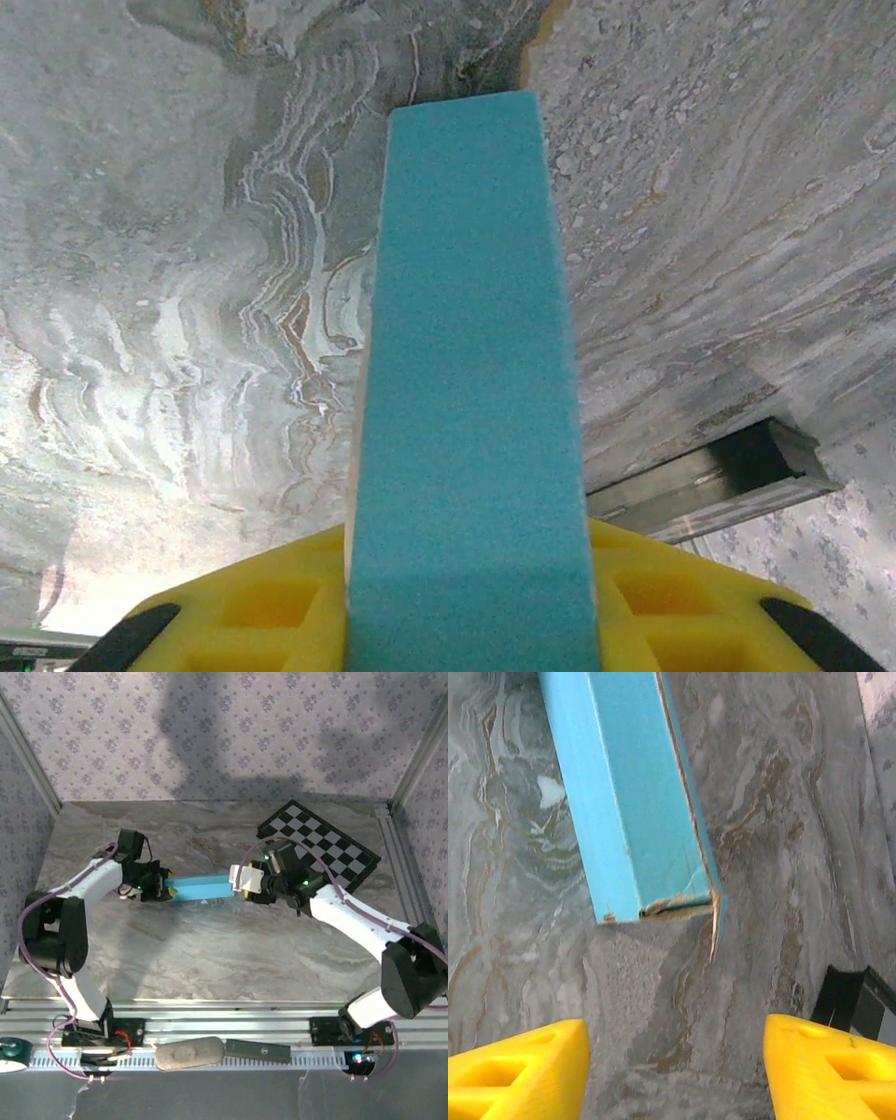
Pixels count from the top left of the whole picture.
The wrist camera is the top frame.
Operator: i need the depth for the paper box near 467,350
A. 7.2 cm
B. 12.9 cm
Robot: A. 7.2 cm
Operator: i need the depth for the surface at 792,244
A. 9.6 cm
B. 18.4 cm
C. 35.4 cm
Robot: B. 18.4 cm
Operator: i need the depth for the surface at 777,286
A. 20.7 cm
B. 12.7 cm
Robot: A. 20.7 cm
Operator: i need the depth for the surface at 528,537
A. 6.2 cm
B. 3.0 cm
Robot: A. 6.2 cm
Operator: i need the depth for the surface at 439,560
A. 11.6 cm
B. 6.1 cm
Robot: B. 6.1 cm
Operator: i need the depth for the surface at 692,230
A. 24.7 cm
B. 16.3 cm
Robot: B. 16.3 cm
